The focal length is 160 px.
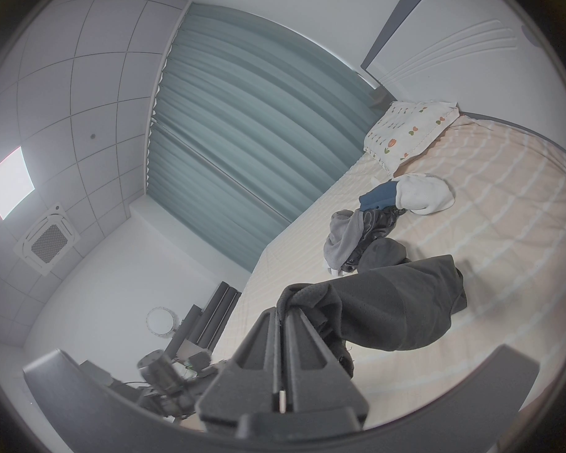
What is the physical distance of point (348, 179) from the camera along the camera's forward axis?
1.10 meters

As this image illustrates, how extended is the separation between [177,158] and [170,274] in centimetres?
207.9

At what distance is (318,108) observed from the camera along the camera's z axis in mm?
1256

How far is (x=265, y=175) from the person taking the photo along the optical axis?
1820 mm

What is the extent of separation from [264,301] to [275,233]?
1.41 m

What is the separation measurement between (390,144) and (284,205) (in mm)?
1488

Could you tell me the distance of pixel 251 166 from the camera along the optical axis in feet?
5.88

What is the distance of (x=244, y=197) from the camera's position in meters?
2.08

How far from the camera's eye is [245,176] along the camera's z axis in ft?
6.21

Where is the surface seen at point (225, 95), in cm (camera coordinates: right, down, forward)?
(-59.4, -138.3, 133.0)

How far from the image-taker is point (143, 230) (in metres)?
2.61

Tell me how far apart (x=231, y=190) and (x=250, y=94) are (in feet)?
3.97

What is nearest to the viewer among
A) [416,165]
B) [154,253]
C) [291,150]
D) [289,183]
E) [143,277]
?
[416,165]

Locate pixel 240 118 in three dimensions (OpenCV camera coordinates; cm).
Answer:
(-44.7, -115.0, 146.6)

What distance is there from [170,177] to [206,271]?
5.828ft

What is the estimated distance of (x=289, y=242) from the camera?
1.37 metres

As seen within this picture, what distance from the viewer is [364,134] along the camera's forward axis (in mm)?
1281

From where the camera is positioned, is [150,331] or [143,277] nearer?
[150,331]

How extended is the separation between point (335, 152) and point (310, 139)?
27.0 cm

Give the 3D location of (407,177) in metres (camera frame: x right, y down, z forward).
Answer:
(0.372, -0.145, 0.397)

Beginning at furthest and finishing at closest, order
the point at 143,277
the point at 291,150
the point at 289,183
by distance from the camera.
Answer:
the point at 143,277 → the point at 289,183 → the point at 291,150
